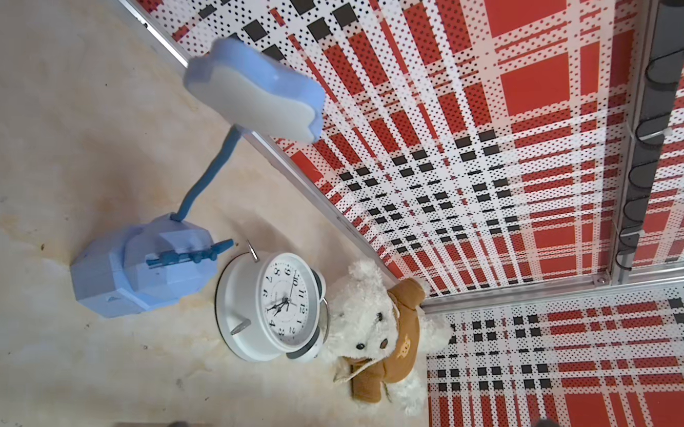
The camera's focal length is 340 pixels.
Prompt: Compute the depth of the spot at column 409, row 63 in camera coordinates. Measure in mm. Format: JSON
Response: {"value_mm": 417}

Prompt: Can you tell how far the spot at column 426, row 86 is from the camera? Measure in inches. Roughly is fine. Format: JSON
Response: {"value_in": 17}

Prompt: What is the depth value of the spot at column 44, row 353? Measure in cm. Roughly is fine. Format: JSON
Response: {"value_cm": 23}

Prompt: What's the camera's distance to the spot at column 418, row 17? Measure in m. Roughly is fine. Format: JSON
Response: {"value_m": 0.37}

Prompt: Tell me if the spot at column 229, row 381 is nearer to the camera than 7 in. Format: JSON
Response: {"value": false}

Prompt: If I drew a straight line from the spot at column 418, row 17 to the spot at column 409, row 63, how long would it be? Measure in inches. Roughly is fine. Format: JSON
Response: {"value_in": 2}

